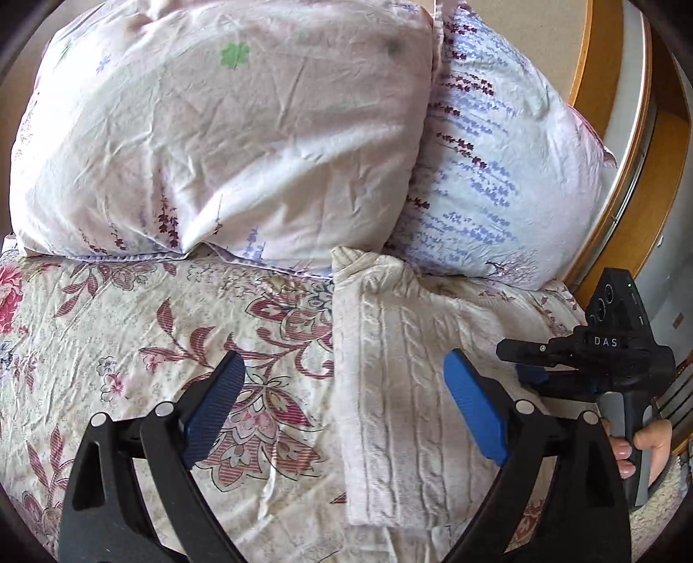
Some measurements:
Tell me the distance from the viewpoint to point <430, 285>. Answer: Approximately 32.2 centimeters.
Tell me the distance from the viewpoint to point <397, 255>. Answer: Approximately 33.1 centimeters.
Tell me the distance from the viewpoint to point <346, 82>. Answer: Approximately 17.1 centimeters.
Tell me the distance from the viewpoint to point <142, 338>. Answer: Approximately 16.6 centimeters.
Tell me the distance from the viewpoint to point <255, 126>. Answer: Approximately 17.1 centimeters.
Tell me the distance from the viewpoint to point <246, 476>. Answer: Approximately 11.8 centimeters.
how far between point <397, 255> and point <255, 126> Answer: Approximately 22.6 centimeters.
